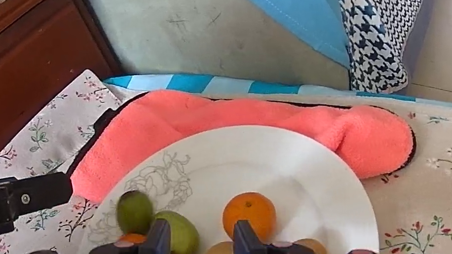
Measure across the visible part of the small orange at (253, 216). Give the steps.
Physical size ~ 3.2 cm
Endpoints: (222, 212), (276, 219)
Size in pixels = sqrt((276 - 222)**2 + (219 - 212)**2) = 54 px
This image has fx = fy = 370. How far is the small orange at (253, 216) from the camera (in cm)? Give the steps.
Depth = focal length * physical size / size in pixels = 370 * 3.2 / 54 = 21.9 cm
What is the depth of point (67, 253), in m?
0.285
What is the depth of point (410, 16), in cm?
57.8
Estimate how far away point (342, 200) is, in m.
0.211
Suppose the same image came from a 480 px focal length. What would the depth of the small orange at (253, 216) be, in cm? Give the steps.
Depth = focal length * physical size / size in pixels = 480 * 3.2 / 54 = 28.4 cm
